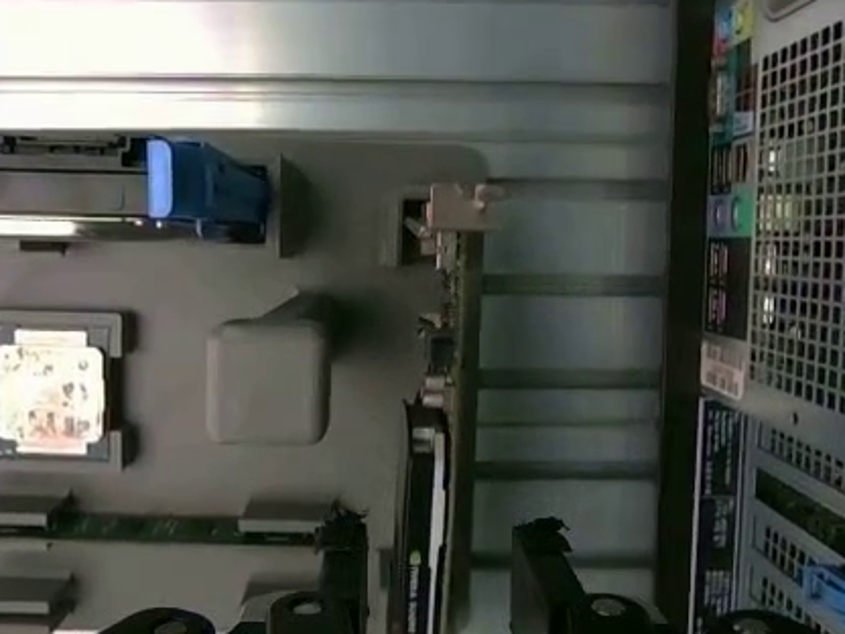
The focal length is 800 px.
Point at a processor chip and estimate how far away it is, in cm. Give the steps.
Location: (47, 378)
Opposite edges: (49, 332), (49, 454)
Span in pixels = 454 - 332 = 122 px
Actual span ≈ 4.8 cm
Depth = focal length * actual span / span in pixels = 800 * 4.8 / 122 = 31.5 cm
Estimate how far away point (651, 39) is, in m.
0.321
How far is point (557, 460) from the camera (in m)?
0.338
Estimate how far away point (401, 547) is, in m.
0.262
